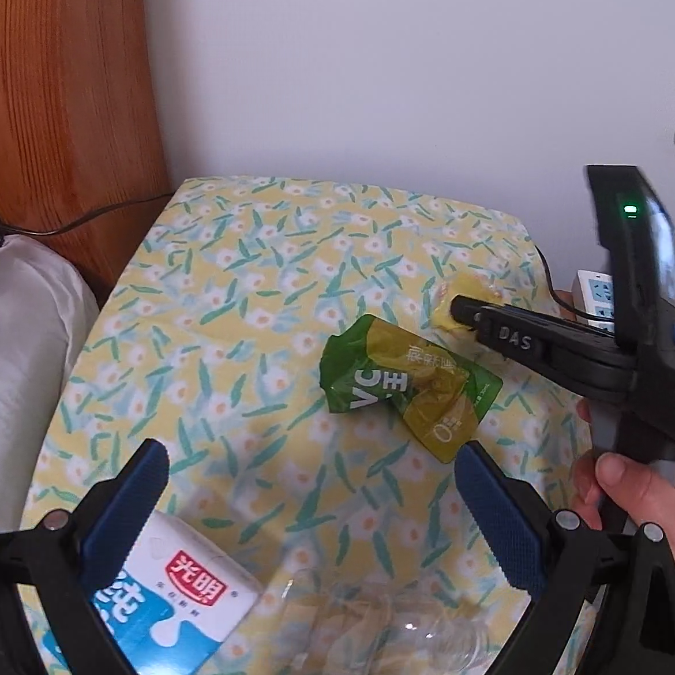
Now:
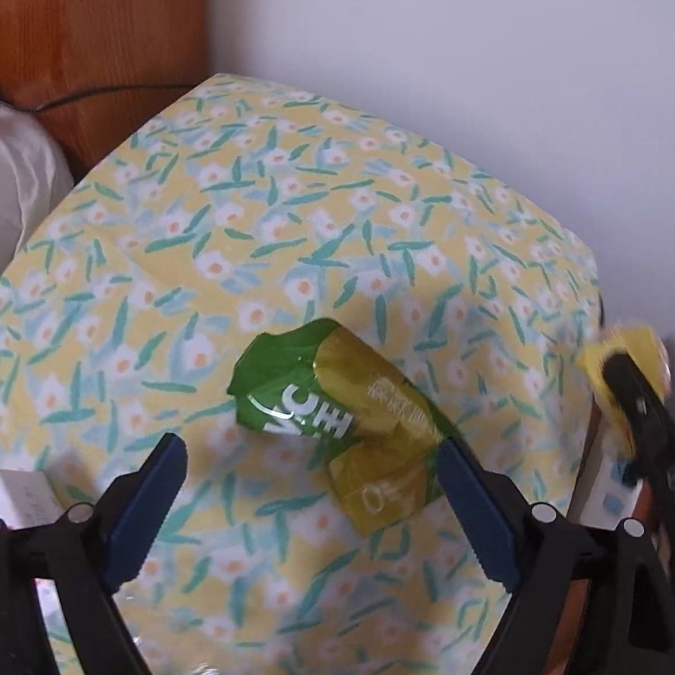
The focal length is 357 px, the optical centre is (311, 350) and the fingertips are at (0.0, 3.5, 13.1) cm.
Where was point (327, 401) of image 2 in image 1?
[386, 370]
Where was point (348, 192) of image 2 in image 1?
[330, 241]
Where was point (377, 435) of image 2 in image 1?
[427, 381]
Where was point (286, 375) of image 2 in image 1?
[351, 366]
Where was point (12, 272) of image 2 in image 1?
[82, 370]
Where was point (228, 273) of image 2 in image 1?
[273, 320]
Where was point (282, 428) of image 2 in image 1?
[364, 401]
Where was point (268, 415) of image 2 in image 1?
[351, 395]
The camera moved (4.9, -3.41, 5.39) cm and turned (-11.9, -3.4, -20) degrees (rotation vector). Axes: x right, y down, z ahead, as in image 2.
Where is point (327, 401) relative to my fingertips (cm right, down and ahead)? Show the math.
In image 1: (386, 370)
Lens distortion: small
Corrected for the turn = (386, 370) rotated by (11.9, 3.4, 20) degrees = (410, 325)
Parallax in x = 410 − 327 = 83 px
Pixels from centre = 410 − 311 = 99 px
Depth = (focal length × move right − pixels from centre × move ahead) ÷ parallax = (357 × 4.9 − 99 × 5.39) ÷ 83 = (1749.3 − 533.61) ÷ 83 = 1215.69 ÷ 83 = 14.6 cm
Right of the camera = (x − centre x) × depth ÷ focal length = (327 − 311) × 14.6 ÷ 357 = 0.7 cm
Down from the camera = (y − centre y) × depth ÷ focal length = (401 − 350) × 14.6 ÷ 357 = 2.1 cm
From the fingertips = (right, down, depth) − fingertips = (0.7, 2.1, 14.6) − (0.0, 3.5, 13.1) = (0.7, -1.4, 1.5) cm
If I closed now, would that point be between the fingertips? no
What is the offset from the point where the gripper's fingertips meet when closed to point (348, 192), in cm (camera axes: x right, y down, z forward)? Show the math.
In image 1: (330, 241)
Lens distortion: small
Corrected for the turn = (330, 241) rotated by (11.9, 3.4, 20) degrees = (407, 172)
Parallax in x = 407 − 348 = 59 px
Pixels from centre = 407 − 311 = 96 px
Depth = (focal length × move right − pixels from centre × move ahead) ÷ parallax = (357 × 4.9 − 96 × 5.39) ÷ 59 = (1749.3 − 517.44) ÷ 59 = 1231.86 ÷ 59 = 20.9 cm
Right of the camera ≈ 2.3 cm
Down from the camera ≈ -9.9 cm
From the fingertips = (right, down, depth) − fingertips = (2.3, -9.9, 20.9) − (0.0, 3.5, 13.1) = (2.3, -13.4, 7.8) cm
If I closed now, would that point be between the fingertips? no
